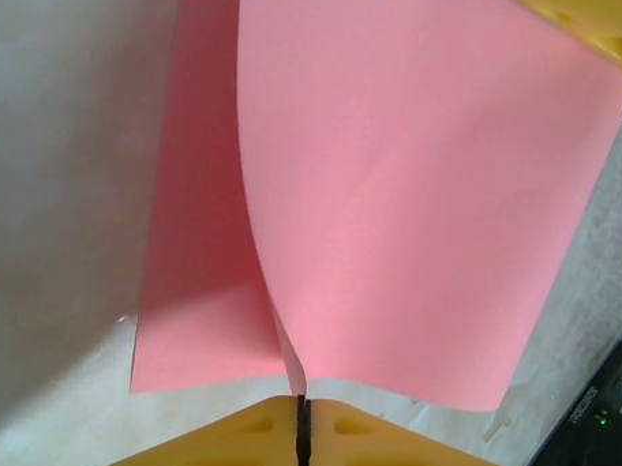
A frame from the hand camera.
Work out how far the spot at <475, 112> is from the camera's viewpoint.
Around 11.7 cm
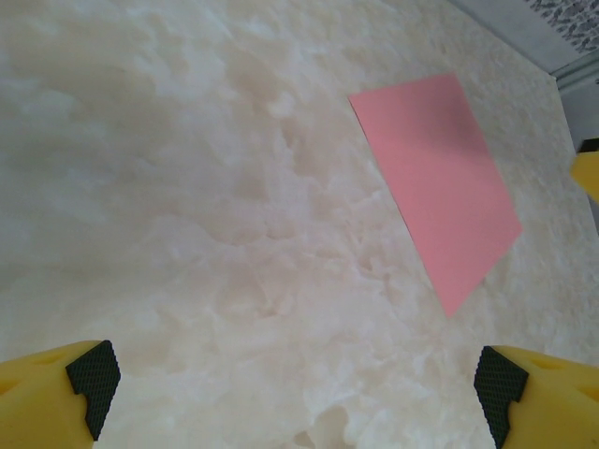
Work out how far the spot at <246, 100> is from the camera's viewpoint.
Around 23.1 cm
